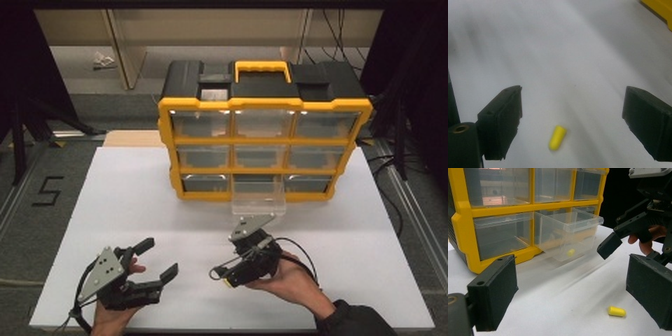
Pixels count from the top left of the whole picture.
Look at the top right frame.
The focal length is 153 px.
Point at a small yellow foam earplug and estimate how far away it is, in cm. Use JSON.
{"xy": [557, 137], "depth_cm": 15.4}
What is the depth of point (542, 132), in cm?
16.8
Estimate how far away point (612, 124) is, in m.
0.17
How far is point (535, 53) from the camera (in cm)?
21.5
